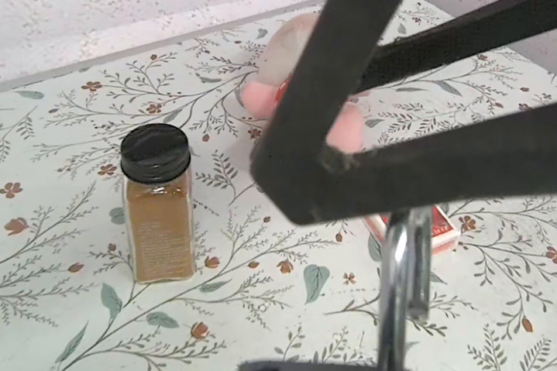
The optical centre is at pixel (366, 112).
**Question:** Estimate the camera-relative 3D coordinates of the pink plush toy. Units: inches. Axes: x forward, y right, z up.
**Answer:** (20.2, -2.4, 0.8)

**Question:** Please provide the camera-relative position of the spice jar as an (x, y, z) triple in inches, using the convention x forward, y right, z up.
**Answer:** (13.1, -4.3, -0.8)

